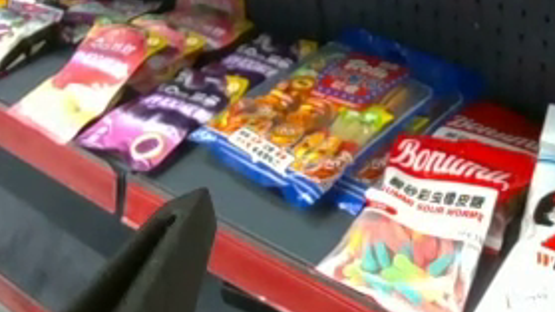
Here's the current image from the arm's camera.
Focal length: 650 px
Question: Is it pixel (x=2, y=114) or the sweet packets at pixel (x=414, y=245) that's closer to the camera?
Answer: the sweet packets at pixel (x=414, y=245)

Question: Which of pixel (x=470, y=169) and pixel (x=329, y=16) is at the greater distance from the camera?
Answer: pixel (x=329, y=16)

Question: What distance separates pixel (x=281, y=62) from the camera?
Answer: 75.3 centimetres

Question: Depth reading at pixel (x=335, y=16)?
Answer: 76.8 centimetres

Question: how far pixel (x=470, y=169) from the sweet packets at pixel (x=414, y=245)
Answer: 7.4 centimetres

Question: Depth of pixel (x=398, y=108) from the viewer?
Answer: 61.3 centimetres

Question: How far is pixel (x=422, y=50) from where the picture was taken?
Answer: 70.0 centimetres

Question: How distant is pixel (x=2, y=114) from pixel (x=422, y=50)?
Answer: 44.9 centimetres

